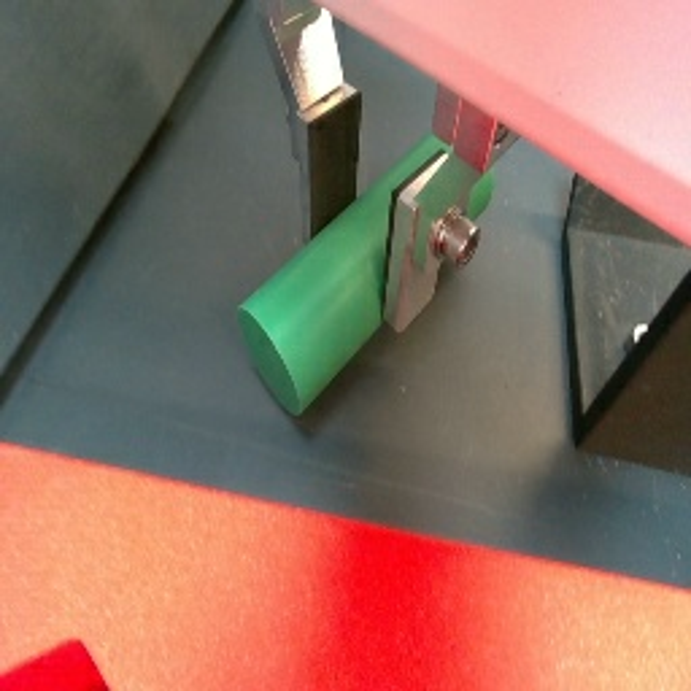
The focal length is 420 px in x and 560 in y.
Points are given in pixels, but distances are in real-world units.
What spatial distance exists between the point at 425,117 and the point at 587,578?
19.6cm

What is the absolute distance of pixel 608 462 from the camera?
0.144 metres

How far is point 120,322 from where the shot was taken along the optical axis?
17.4cm

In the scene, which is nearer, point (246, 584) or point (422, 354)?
point (246, 584)

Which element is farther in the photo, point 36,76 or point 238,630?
point 36,76

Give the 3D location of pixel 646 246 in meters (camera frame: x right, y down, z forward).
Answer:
(0.130, -0.032, 0.176)

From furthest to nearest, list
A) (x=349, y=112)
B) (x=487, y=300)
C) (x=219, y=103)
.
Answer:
(x=219, y=103), (x=487, y=300), (x=349, y=112)

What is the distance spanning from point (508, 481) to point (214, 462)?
10.1 cm

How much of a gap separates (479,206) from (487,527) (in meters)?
0.084

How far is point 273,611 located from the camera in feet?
0.264

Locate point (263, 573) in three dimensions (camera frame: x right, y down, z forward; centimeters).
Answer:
(-1.5, 3.3, 8.3)

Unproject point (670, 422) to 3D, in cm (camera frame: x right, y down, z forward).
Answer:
(10.0, 1.7, 12.5)

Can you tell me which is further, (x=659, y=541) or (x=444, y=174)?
(x=659, y=541)

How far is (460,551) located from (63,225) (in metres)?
0.185

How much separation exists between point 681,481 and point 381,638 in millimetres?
124

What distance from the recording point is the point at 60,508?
90 millimetres

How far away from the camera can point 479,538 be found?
13.4 cm

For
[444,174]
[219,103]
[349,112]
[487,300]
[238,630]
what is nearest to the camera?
[238,630]

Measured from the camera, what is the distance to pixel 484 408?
0.154 metres

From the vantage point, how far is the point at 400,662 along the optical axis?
3.00 inches

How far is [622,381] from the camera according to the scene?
0.398ft

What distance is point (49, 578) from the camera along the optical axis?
0.084m

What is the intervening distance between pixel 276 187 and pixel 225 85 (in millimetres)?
78
